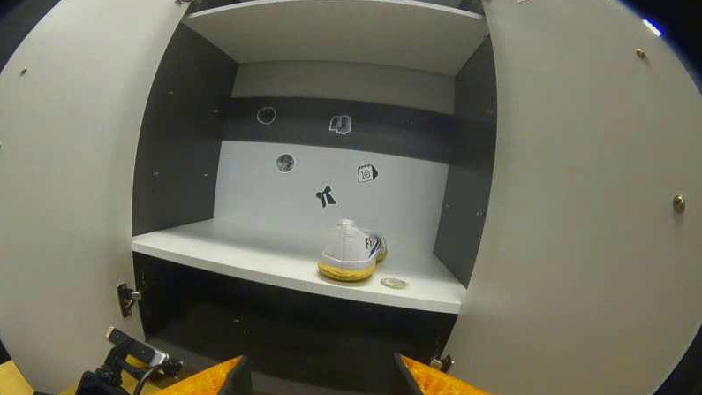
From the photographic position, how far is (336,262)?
1.011 ft

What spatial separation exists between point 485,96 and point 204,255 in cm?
46.6

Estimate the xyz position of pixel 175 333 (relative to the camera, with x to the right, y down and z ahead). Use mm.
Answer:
(-295, 249, 353)

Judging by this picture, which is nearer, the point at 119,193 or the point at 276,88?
the point at 119,193

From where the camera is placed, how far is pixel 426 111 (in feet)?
1.827

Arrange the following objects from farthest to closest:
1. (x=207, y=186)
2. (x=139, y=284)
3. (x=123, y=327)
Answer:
(x=207, y=186) > (x=139, y=284) > (x=123, y=327)

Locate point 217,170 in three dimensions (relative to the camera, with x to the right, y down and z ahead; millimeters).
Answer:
(-293, -76, 579)

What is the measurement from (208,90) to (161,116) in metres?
0.157

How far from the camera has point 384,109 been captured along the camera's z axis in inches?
22.17

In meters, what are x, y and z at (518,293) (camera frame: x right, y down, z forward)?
(0.138, 0.080, 0.186)

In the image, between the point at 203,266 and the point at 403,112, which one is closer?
the point at 203,266

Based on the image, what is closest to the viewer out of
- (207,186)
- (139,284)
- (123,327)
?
(123,327)

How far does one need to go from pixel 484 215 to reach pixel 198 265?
37.3 cm

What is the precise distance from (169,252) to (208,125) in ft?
1.057

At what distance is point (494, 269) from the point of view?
24.1 cm

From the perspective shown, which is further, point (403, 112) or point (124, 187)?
point (403, 112)

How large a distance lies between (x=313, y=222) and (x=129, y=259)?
0.363 metres

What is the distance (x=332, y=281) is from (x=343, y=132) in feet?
1.200

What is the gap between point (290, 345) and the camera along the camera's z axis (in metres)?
0.406

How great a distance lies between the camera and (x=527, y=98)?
0.688 ft

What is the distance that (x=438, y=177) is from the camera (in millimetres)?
562

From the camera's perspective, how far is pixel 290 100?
571mm

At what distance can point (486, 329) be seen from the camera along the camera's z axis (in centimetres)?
21.5
